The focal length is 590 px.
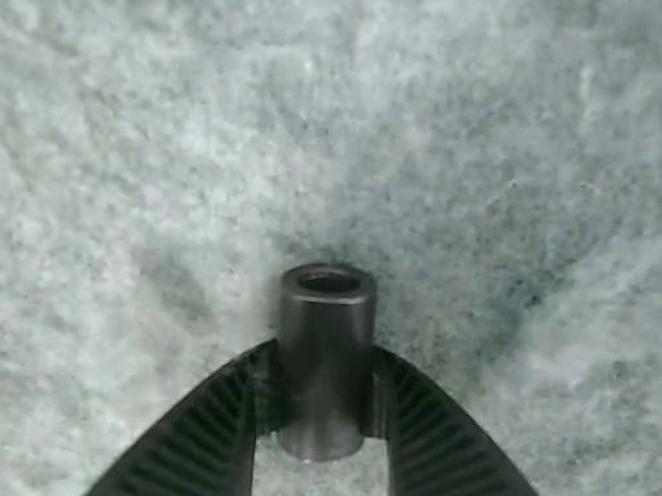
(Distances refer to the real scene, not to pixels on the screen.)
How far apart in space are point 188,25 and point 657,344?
107 mm

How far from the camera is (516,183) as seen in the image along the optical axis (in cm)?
10.8

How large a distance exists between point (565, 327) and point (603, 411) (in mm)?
22

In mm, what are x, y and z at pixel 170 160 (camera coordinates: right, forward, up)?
(-29, 111, 16)

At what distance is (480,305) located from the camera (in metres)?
0.116

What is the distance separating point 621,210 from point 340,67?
0.190 ft

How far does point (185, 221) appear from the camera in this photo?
0.377 feet

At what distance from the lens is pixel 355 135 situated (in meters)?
0.108

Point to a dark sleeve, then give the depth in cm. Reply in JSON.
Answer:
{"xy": [327, 306], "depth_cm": 10.2}

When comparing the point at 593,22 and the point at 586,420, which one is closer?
the point at 593,22

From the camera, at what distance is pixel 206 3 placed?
4.04 inches

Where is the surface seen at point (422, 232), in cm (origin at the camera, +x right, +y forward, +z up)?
(1.7, 11.3, 0.3)

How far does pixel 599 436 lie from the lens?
0.123 meters

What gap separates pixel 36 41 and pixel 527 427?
4.70 inches

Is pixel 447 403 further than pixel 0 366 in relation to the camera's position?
No

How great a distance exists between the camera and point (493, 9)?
0.100 meters

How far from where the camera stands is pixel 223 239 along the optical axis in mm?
115
